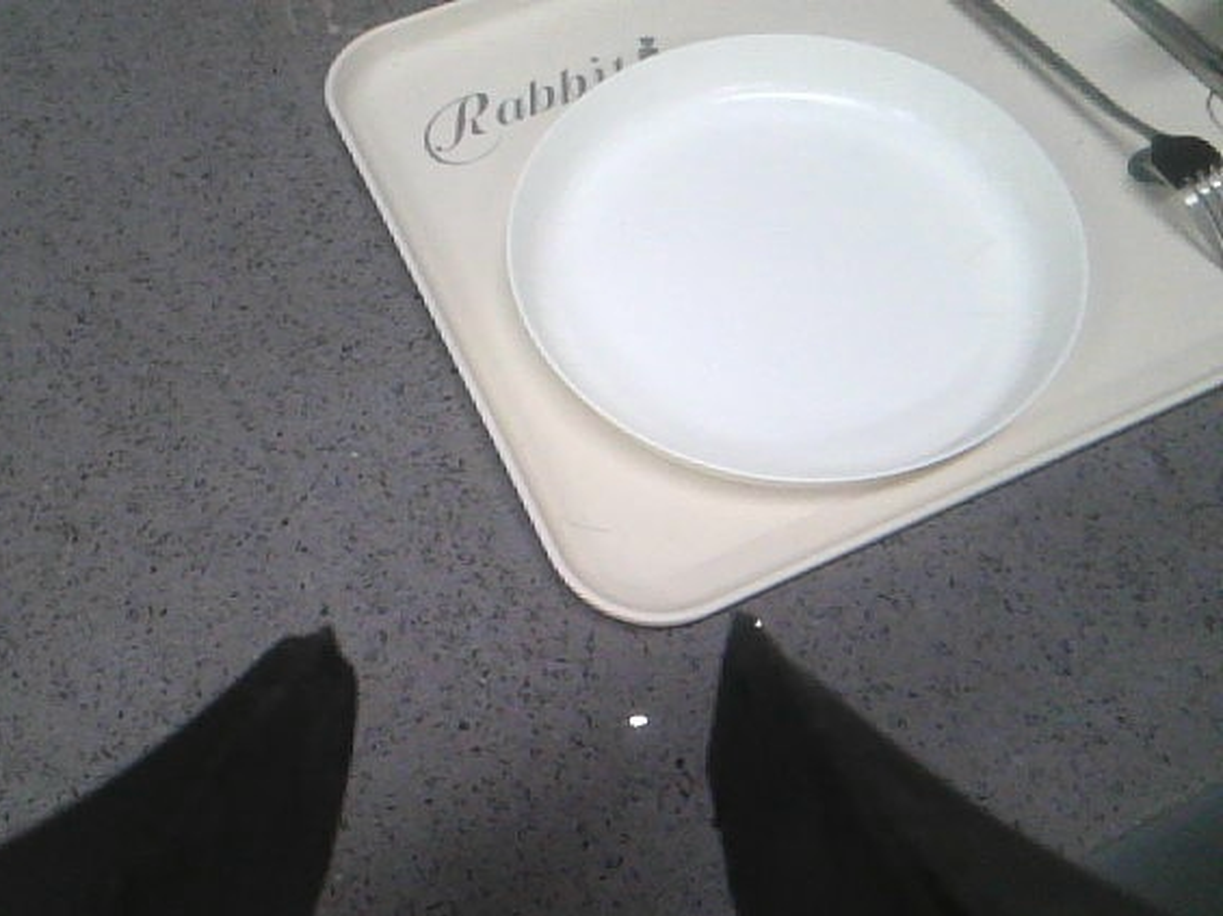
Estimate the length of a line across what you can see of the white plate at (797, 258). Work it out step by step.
Physical size ≈ 18.4 cm
Edge pixels: (507, 258), (1085, 258)
Size in the image = 1085 - 507 = 578 px
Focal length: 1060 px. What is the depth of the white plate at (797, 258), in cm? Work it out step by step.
Distance from the camera = focal length · physical size / size in the image = 1060 · 18.4 / 578 = 33.7 cm
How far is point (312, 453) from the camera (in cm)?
33.9
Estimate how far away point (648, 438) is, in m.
0.317
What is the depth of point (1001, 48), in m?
0.405
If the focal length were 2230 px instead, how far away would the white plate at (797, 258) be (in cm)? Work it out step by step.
Distance from the camera = focal length · physical size / size in the image = 2230 · 18.4 / 578 = 71.0 cm
